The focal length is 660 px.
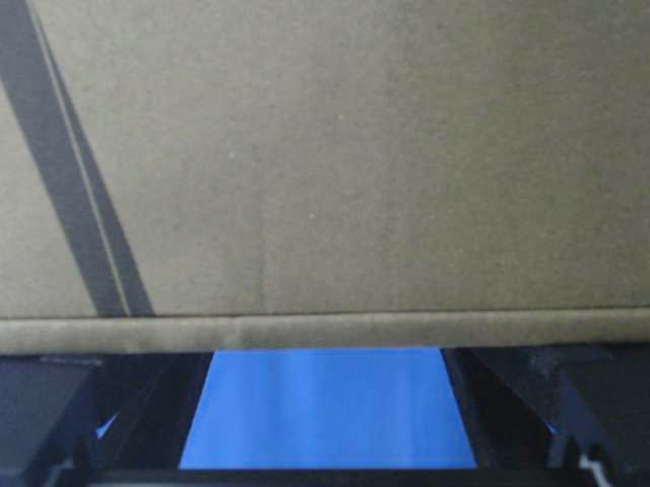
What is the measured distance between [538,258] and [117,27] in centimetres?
6.1

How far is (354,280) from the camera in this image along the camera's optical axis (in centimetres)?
9.0

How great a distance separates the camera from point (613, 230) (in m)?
0.088

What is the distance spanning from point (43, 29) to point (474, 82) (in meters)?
0.051

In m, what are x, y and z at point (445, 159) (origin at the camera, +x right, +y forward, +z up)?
(0.016, 0.083, 0.012)

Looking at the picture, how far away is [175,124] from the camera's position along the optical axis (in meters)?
0.081

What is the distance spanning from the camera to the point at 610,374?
0.088 meters

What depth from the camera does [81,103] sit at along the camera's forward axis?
0.080 metres

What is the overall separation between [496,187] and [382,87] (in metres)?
0.020

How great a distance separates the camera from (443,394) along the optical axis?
0.461m

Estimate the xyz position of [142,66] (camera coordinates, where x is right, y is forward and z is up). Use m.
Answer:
(-0.021, 0.078, 0.022)

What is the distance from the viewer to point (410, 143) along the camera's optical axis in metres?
0.082

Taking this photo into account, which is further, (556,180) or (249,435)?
(249,435)

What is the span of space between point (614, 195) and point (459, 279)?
2.3cm

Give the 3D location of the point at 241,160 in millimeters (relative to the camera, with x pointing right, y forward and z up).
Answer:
(-10, 83, 12)

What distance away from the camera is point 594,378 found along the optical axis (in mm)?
87

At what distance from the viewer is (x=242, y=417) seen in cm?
46.6

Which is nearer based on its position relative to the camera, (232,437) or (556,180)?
(556,180)
